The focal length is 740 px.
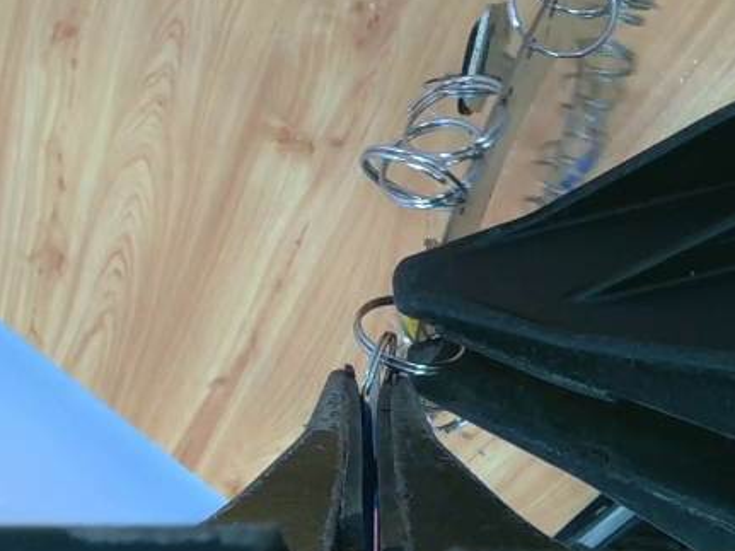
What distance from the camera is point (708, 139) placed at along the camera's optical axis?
5.08 inches

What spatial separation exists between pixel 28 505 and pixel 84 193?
0.888ft

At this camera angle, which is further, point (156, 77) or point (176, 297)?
point (176, 297)

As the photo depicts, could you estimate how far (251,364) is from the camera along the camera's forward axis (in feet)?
1.798

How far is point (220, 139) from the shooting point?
479 mm

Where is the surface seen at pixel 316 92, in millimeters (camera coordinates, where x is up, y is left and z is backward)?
(107, 30, -436)

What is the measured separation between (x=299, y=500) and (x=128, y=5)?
1.492 ft

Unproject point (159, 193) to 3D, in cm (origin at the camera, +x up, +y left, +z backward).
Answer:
(5.7, 14.6, -52.0)

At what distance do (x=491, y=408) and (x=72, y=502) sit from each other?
0.590 meters

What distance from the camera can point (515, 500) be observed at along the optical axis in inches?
19.34

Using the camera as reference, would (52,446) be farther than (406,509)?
Yes

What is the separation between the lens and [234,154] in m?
0.479

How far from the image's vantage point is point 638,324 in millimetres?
113

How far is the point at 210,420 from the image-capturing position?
1.943ft

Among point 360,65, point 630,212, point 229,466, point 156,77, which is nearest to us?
point 630,212

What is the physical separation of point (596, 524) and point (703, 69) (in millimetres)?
286

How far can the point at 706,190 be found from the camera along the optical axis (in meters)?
0.133

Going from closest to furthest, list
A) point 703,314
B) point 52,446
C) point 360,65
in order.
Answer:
1. point 703,314
2. point 360,65
3. point 52,446

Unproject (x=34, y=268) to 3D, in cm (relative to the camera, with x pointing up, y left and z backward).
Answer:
(0.5, 27.5, -61.2)

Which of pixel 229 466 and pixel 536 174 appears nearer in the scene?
pixel 536 174

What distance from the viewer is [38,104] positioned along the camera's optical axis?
53.7cm

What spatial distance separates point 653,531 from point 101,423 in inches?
19.04
